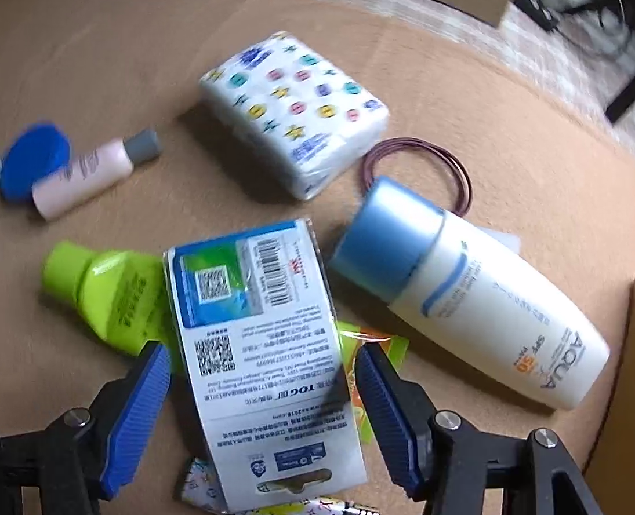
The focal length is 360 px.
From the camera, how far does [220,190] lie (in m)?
0.166

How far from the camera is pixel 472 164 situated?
178mm

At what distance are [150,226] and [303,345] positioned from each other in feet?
0.311

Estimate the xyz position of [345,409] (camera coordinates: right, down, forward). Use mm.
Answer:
(12, 56, 124)

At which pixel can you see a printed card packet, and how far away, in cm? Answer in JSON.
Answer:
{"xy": [254, 335], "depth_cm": 12.7}

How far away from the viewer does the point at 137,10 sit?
0.202 m

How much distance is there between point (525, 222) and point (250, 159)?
0.494 feet

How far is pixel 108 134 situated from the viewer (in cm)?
17.1

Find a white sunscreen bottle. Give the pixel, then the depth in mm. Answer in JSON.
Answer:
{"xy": [480, 306], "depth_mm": 126}

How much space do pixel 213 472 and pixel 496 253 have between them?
0.465 feet

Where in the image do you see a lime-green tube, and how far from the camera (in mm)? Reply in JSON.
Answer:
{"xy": [109, 289], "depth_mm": 131}

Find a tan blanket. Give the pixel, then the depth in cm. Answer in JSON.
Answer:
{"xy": [144, 46], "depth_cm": 19.0}

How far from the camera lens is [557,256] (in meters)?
0.168

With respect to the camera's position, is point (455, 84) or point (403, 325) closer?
point (403, 325)

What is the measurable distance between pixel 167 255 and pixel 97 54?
18.2 cm

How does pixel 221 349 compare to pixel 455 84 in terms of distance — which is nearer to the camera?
pixel 221 349

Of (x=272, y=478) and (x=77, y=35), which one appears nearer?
(x=272, y=478)

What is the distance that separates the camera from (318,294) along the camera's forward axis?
13.3 cm

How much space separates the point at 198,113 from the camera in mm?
177

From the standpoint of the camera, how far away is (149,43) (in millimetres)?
191

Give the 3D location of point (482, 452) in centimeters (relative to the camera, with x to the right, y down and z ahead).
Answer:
(3.9, 4.3, 6.6)
